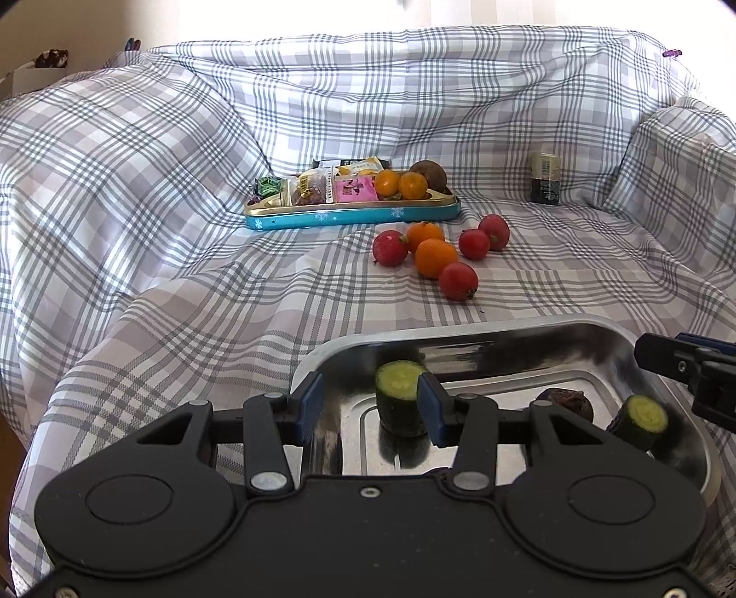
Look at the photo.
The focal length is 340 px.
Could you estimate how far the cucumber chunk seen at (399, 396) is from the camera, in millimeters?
181
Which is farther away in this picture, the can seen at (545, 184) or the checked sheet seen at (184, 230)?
can
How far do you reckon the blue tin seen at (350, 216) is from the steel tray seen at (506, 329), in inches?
10.6
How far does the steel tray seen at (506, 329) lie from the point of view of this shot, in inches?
8.9
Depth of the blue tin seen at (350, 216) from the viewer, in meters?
0.429
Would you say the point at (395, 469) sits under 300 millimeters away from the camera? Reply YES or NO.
YES
